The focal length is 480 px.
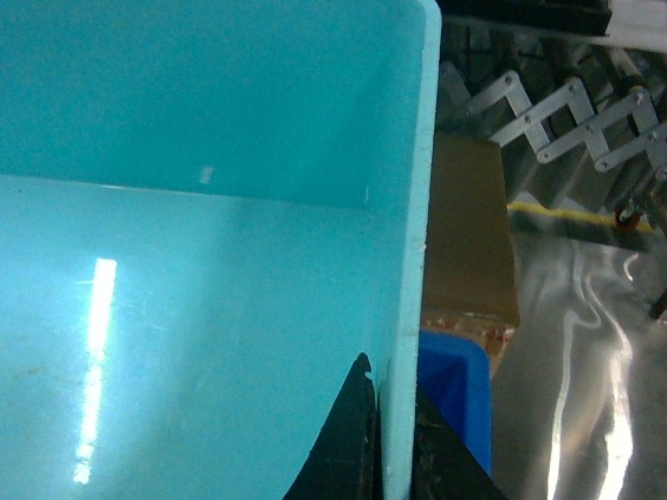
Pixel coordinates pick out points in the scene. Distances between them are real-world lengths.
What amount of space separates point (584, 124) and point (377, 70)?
885mm

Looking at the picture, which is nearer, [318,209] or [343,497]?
[343,497]

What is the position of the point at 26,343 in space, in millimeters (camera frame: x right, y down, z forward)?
(-116, 35, 176)

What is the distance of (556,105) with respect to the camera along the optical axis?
0.861 metres

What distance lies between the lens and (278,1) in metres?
0.116

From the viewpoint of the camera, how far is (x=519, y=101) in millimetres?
874

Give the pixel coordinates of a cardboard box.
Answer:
[466, 234]

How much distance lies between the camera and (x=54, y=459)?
158 mm

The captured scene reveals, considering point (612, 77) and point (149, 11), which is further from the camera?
point (612, 77)

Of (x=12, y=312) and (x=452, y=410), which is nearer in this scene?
(x=12, y=312)

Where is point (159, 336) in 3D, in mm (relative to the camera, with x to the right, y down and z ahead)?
(-65, 33, 176)

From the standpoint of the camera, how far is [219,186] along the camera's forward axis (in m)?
0.197

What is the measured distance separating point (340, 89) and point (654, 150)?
3.087 feet

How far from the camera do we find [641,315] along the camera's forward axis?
86.0 cm

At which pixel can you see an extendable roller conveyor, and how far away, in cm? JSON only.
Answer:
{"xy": [587, 104], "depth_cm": 84.7}

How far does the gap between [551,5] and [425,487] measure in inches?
40.42

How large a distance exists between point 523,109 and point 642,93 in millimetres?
189

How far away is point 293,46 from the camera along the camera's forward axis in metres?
0.126

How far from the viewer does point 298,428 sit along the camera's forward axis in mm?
159
